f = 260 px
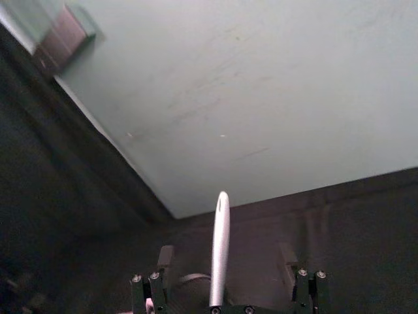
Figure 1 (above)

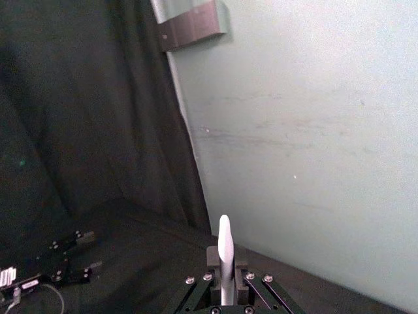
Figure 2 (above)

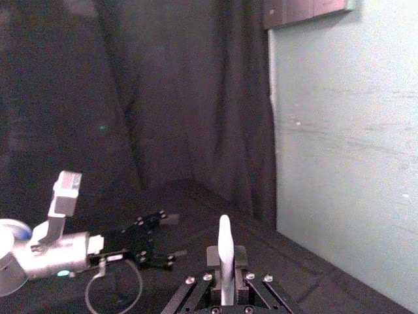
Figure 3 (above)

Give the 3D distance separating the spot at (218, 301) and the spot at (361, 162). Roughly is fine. 70cm
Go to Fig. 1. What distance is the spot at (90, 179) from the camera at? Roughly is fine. 91cm
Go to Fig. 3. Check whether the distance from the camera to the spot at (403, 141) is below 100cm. yes
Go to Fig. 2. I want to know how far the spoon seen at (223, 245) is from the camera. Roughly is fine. 15cm
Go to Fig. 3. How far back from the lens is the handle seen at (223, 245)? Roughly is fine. 14cm
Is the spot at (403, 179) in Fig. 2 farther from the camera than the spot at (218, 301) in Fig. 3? yes
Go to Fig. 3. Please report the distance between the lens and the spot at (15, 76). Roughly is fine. 62cm
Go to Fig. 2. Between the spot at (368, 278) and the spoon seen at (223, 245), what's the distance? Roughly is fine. 80cm
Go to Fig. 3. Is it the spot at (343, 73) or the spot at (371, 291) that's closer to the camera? the spot at (371, 291)
